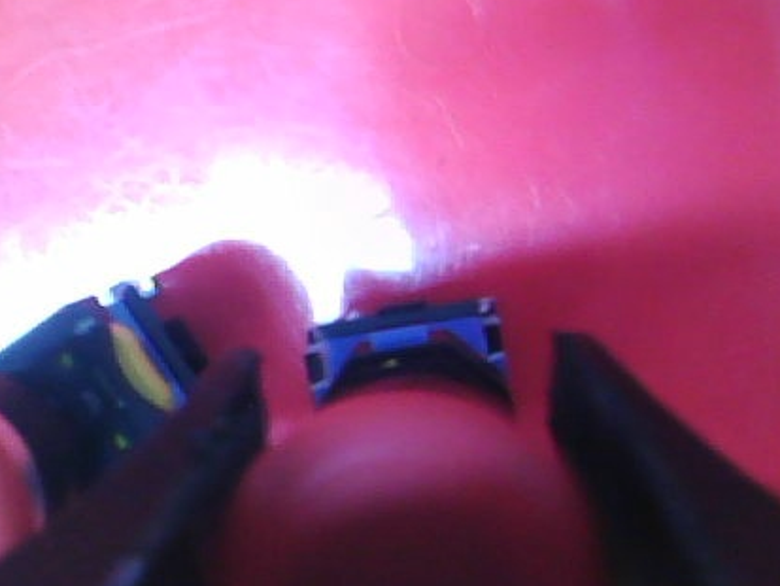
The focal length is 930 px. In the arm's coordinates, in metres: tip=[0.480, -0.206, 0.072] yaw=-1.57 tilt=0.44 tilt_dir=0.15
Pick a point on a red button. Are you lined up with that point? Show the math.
Red button: pixel (406, 486)
Going straight down, the gripper lands at: (423, 415)
Gap right in the picture ≈ 0.001 m
Gap up in the picture ≈ 0.000 m
Picture right, in the arm's axes = (cos(yaw), sin(yaw)) = (cos(-1.57), sin(-1.57)) = (0.001, -1.000)
Picture up, in the arm's axes = (-sin(yaw), cos(yaw)) = (1.000, 0.001)
Move = gap right × picture right + gap up × picture up = 0.001 × (0.001, -1.000) + 0.000 × (1.000, 0.001) = (0.000, -0.001) m
New position = tip + move = (0.480, -0.206) + (0.000, -0.001) = (0.480, -0.207) m
Distance to move = √(0.000² + (-0.001)²) = 0.001 m
Lined up (within 0.02 m)? 0.001 < 0.02, so yes
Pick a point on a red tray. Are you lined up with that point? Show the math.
Red tray: pixel (558, 12)
Going straight down, the gripper lands at: (423, 415)
Gap right in the picture ≈ 0.022 m
Gap up in the picture ≈ 0.060 m
Picture right, in the arm's axes = (cos(yaw), sin(yaw)) = (cos(-1.57), sin(-1.57)) = (0.001, -1.000)
Picture up, in the arm's axes = (-sin(yaw), cos(yaw)) = (1.000, 0.001)
Move = gap right × picture right + gap up × picture up = 0.022 × (0.001, -1.000) + 0.060 × (1.000, 0.001) = (0.060, -0.022) m
New position = tip + move = (0.480, -0.206) + (0.060, -0.022) = (0.540, -0.228) m
Distance to move = √(0.060² + (-0.022)²) = 0.064 m
Lined up (within 0.02 m)? 0.064 ≥ 0.02, so no
